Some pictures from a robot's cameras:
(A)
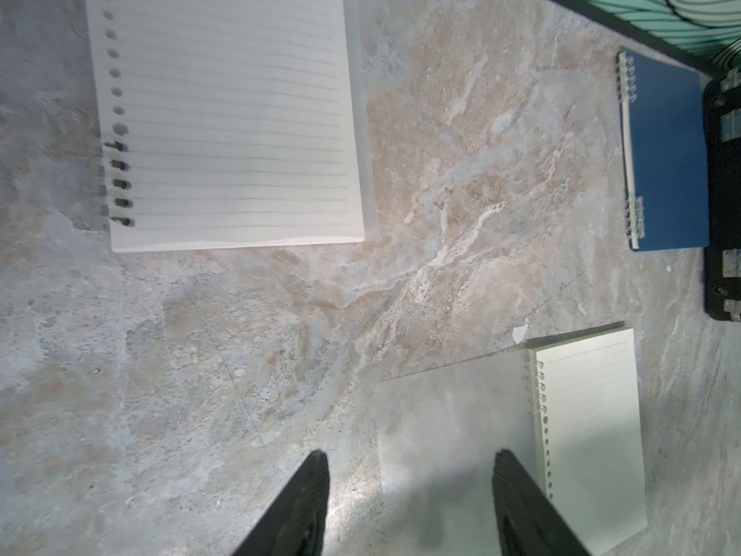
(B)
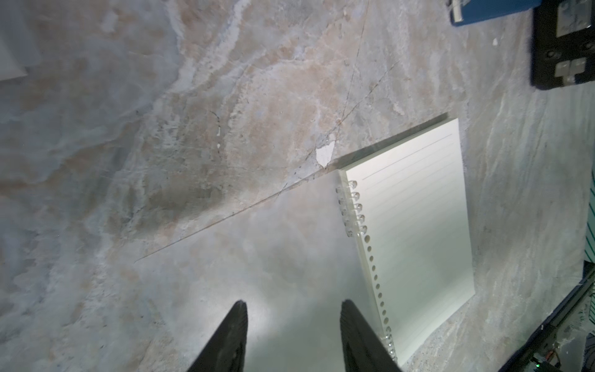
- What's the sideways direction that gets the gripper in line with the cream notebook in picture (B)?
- Right
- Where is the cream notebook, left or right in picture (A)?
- Right
